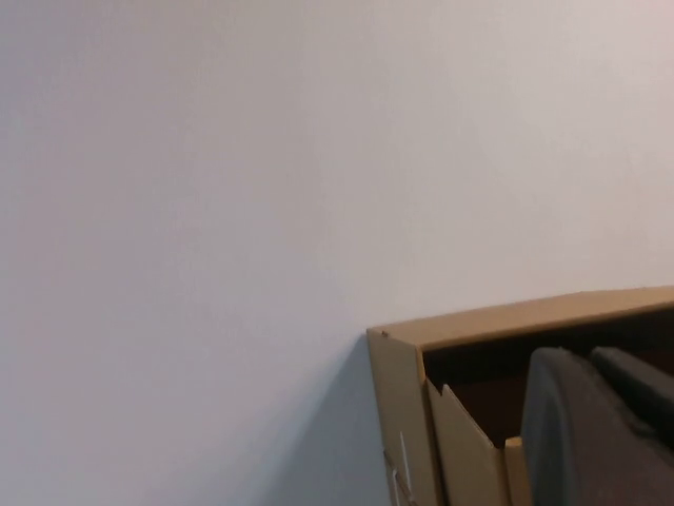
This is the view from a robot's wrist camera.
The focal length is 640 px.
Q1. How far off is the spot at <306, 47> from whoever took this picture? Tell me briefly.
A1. The depth of the spot at <306, 47> is 46.0 centimetres.

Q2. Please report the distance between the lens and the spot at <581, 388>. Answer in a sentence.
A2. The camera sees the spot at <581, 388> at a depth of 9.8 centimetres.

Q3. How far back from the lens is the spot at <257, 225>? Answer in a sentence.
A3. The camera is separated from the spot at <257, 225> by 44.6 centimetres.

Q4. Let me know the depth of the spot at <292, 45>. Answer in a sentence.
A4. The camera is separated from the spot at <292, 45> by 45.9 centimetres.

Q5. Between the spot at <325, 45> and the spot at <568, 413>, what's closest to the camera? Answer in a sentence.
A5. Weighing the spot at <325, 45> against the spot at <568, 413> for camera distance, the nearer is the spot at <568, 413>.

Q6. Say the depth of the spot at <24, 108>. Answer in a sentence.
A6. The spot at <24, 108> has a depth from the camera of 44.2 centimetres.

